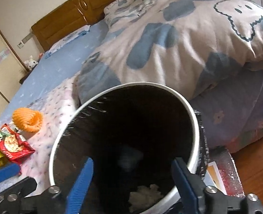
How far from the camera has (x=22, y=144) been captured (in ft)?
0.82

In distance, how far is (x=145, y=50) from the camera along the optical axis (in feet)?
0.93

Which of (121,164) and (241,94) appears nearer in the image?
(121,164)

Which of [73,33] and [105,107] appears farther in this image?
[73,33]

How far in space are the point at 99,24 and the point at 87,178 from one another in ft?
6.52

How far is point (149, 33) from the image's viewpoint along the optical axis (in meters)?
0.32

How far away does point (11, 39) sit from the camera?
182.9 cm

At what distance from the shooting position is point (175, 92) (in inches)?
7.29

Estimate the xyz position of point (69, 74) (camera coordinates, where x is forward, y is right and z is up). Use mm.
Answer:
(758, -328, 180)

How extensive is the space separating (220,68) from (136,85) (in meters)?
0.16

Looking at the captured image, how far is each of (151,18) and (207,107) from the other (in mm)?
286

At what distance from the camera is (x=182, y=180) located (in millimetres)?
85

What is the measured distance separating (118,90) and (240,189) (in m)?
0.47

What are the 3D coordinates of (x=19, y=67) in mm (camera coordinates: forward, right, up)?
(2089, -1933, 737)

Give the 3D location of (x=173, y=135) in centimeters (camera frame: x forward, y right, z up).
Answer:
(21.9, 6.2, -4.1)

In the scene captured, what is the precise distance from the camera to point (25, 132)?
0.34 m

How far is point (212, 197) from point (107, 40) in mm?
486

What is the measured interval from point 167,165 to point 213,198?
17.8 centimetres

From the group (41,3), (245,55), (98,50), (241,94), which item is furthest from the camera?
(41,3)

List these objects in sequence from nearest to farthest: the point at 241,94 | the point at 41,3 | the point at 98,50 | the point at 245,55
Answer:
the point at 245,55 → the point at 241,94 → the point at 98,50 → the point at 41,3

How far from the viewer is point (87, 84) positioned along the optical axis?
1.104 feet

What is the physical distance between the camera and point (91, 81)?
334 mm

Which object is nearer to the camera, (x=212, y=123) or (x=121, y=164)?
(x=121, y=164)
